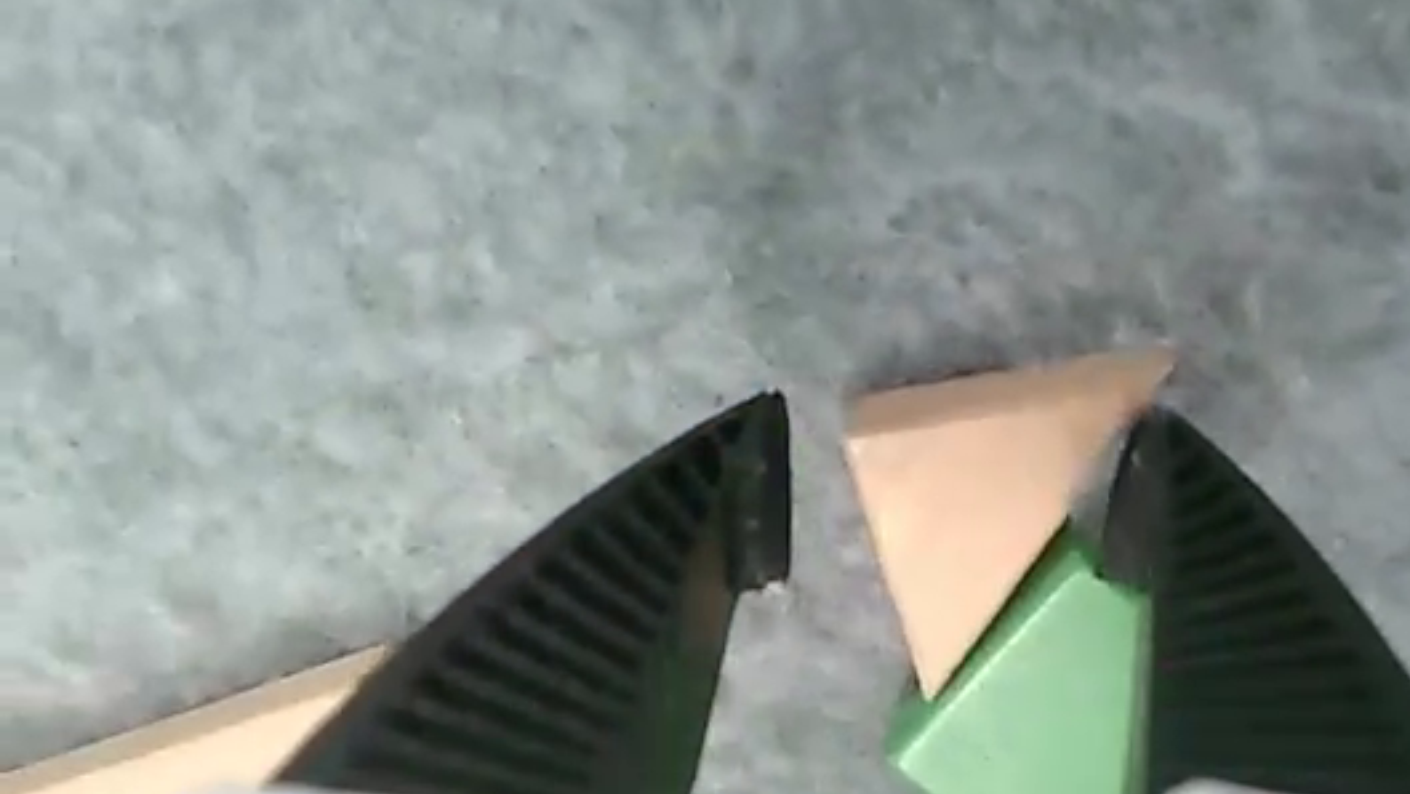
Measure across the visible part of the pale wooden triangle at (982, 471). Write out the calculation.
Physical size ≈ 2.4 cm
Opposite edges: (876, 392), (1056, 526)
Size in pixels = sqrt((1056 - 876)^2 + (526 - 392)^2) = 224 px
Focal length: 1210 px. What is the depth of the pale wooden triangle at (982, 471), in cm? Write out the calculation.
Distance from the camera = focal length * physical size / size in pixels = 1210 * 2.4 / 224 = 13.0 cm
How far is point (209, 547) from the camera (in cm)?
15.6
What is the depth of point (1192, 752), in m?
0.083
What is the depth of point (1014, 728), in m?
0.134
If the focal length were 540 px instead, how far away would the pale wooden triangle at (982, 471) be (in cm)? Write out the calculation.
Distance from the camera = focal length * physical size / size in pixels = 540 * 2.4 / 224 = 5.8 cm
